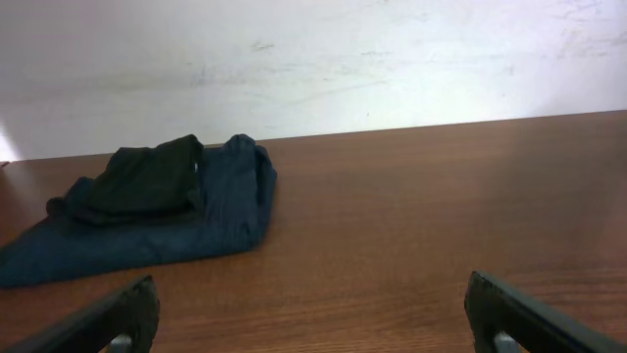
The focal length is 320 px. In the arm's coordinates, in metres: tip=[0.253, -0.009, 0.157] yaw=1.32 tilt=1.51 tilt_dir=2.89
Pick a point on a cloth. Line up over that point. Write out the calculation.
Cloth: at (69, 249)
Going straight down, the gripper lands: below the picture
Offset right in the picture ~ -0.259 m
Offset up in the picture ~ 0.176 m
Picture right, in the arm's axes = (cos(yaw), sin(yaw)) = (cos(1.32), sin(1.32)) = (0.248, 0.969)
Picture up, in the arm's axes = (-sin(yaw), cos(yaw)) = (-0.969, 0.248)
Move = offset right * picture right + offset up * picture up = -0.259 * (0.248, 0.969) + 0.176 * (-0.969, 0.248) = (-0.235, -0.207) m
Goal = tip + move = (0.253, -0.009) + (-0.235, -0.207) = (0.018, -0.216) m
Length of the move = sqrt((-0.235)**2 + (-0.207)**2) = 0.313 m
Already lined up (within 0.02 m)? 0.313 >= 0.02, so no
